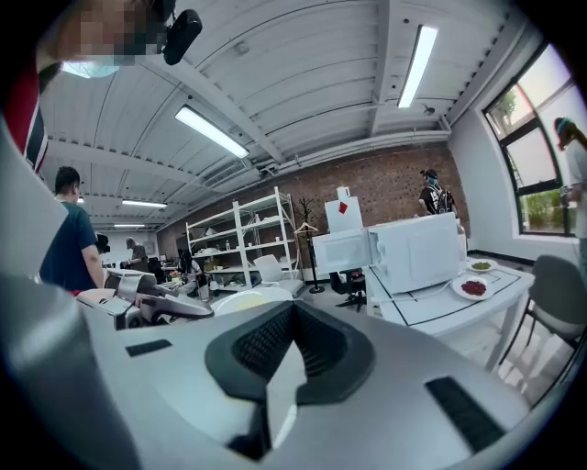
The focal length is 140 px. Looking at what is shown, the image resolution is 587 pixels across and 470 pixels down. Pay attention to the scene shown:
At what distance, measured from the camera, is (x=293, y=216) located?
8.885ft

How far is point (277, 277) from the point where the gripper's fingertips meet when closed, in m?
1.927

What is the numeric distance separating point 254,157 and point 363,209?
2.259 metres

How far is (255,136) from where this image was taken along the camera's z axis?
174.5 centimetres

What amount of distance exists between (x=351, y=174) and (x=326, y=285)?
6.759ft

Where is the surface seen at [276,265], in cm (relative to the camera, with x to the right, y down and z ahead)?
(-23.9, 48.8, 200.7)

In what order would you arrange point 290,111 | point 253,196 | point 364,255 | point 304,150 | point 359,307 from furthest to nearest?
point 253,196, point 304,150, point 290,111, point 359,307, point 364,255

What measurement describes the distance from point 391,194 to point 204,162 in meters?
3.424

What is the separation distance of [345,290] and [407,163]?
8.127ft

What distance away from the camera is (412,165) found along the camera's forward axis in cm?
190.1

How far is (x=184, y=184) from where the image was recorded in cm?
262.8

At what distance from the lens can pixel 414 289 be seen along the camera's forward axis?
0.335m

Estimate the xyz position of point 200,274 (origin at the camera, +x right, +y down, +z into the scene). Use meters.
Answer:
(-1.747, 0.783, 2.289)

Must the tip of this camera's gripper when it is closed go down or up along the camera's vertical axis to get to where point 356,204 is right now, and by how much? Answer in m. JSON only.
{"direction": "up", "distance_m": 0.453}

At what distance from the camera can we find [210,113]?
124.7 centimetres

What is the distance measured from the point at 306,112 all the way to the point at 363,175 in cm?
143.7

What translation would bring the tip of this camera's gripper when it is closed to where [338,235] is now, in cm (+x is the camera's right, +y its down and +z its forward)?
(27.4, -3.7, 67.1)

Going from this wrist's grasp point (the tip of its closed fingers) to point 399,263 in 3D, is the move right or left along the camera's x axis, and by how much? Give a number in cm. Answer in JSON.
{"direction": "right", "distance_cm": 33.6}

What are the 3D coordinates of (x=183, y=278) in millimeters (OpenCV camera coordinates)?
(-1924, 812, 2018)

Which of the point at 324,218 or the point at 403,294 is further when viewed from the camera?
the point at 324,218

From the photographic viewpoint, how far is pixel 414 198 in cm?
192.7

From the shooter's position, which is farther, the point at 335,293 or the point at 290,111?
the point at 335,293

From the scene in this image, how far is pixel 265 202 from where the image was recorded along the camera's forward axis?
8.068 ft

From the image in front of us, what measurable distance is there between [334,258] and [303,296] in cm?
156.9

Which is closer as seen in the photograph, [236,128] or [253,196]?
[236,128]

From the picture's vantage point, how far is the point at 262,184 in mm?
3010

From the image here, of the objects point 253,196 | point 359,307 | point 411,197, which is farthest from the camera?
point 253,196
